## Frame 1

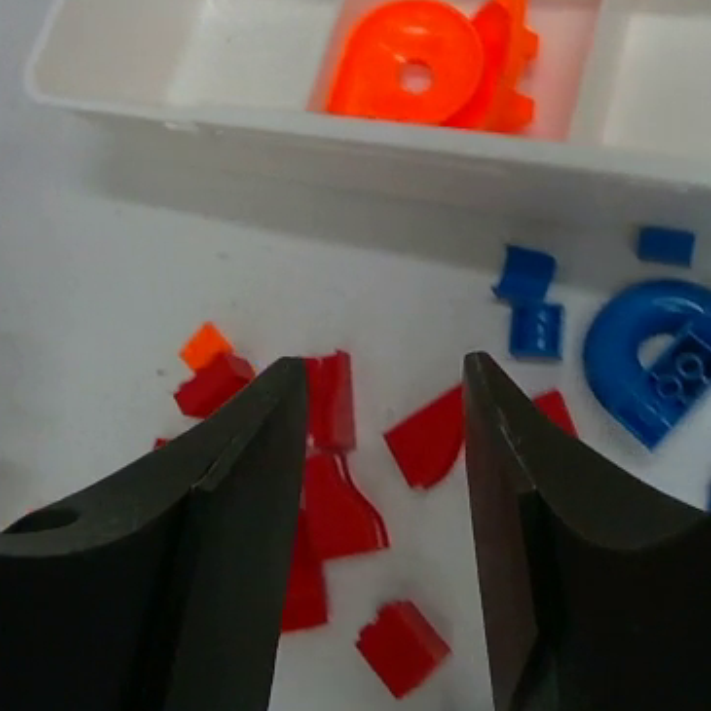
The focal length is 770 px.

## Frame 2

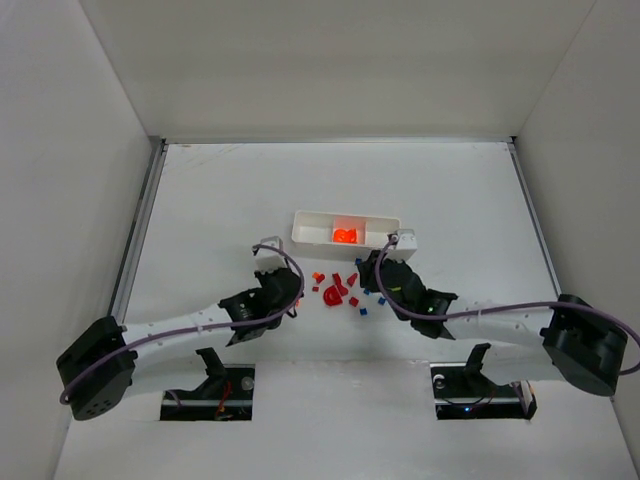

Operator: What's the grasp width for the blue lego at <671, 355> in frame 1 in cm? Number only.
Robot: 4.6
